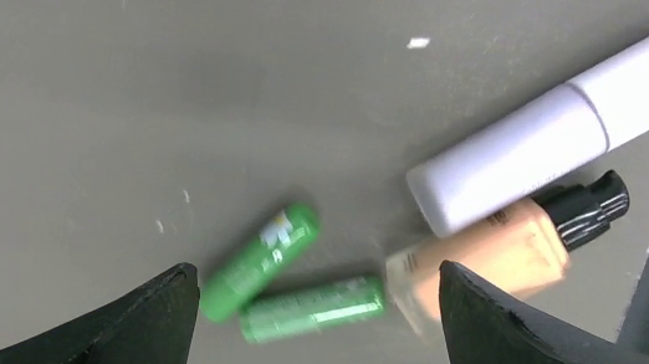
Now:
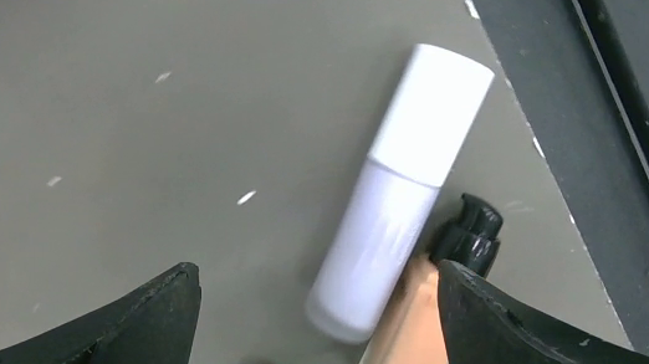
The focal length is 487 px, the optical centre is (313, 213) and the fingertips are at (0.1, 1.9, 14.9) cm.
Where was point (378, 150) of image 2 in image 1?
[589, 83]
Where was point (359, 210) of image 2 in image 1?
[526, 122]
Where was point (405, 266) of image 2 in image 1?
[519, 199]
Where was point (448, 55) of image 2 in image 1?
out of view
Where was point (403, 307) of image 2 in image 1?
[498, 231]
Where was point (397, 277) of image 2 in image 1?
[506, 203]
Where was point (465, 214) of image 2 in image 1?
[602, 187]
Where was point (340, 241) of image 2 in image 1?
[483, 138]
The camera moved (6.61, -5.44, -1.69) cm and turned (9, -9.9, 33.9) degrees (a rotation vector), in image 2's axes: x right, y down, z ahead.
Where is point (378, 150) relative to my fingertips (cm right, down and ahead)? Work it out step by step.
Same point in image 1: (589, 83)
Lens distortion: small
Corrected for the turn = (589, 83) rotated by (-9, 9.9, -33.9) degrees = (579, -11)
Parallax in x = 579 - 378 = 201 px
Pixels from centre = 579 - 313 = 266 px
Depth = (focal length · move right - pixels from centre · move ahead) / parallax = (487 · 6.61 - 266 · (-1.69)) / 201 = (3219.07 - (-449.54)) / 201 = 3668.61 / 201 = 18.3 cm
Right of the camera = (x - centre x) · depth / focal length = (378 - 313) · 18.3 / 487 = 2.4 cm
Down from the camera = (y - centre y) · depth / focal length = (150 - 213) · 18.3 / 487 = -2.4 cm
Offset = (right, down, depth) - fingertips = (2.4, -2.4, 18.3) - (0.1, 1.9, 14.9) = (2.3, -4.3, 3.4) cm
Between the fingers? no
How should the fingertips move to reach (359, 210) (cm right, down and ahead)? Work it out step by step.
Same point in image 1: (526, 122)
Lens distortion: small
Corrected for the turn = (526, 122) rotated by (-9, 9.9, -33.9) degrees = (548, 59)
Parallax in x = 548 - 359 = 189 px
Pixels from centre = 548 - 313 = 235 px
Depth = (focal length · move right - pixels from centre · move ahead) / parallax = (487 · 6.61 - 235 · (-1.69)) / 189 = (3219.07 - (-397.15)) / 189 = 3616.22 / 189 = 19.1 cm
Right of the camera = (x - centre x) · depth / focal length = (359 - 313) · 19.1 / 487 = 1.8 cm
Down from the camera = (y - centre y) · depth / focal length = (210 - 213) · 19.1 / 487 = -0.1 cm
Offset = (right, down, depth) - fingertips = (1.8, -0.1, 19.1) - (0.1, 1.9, 14.9) = (1.7, -2.0, 4.2) cm
Between the fingers? no
